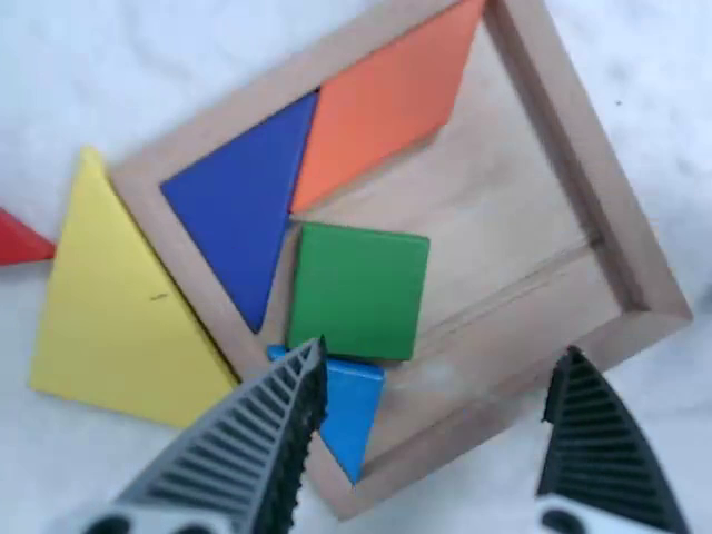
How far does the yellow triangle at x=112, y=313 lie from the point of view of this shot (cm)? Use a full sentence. The camera is separated from the yellow triangle at x=112, y=313 by 13.8 cm.
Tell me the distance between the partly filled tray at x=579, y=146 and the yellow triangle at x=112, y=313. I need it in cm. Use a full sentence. The direct distance between the partly filled tray at x=579, y=146 and the yellow triangle at x=112, y=313 works out to 13.6 cm.
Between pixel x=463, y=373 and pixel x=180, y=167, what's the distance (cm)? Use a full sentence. Pixel x=180, y=167 lies at a distance from pixel x=463, y=373 of about 10.2 cm.
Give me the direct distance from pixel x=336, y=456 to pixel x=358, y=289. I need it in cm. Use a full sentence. Pixel x=336, y=456 and pixel x=358, y=289 are 5.2 cm apart.
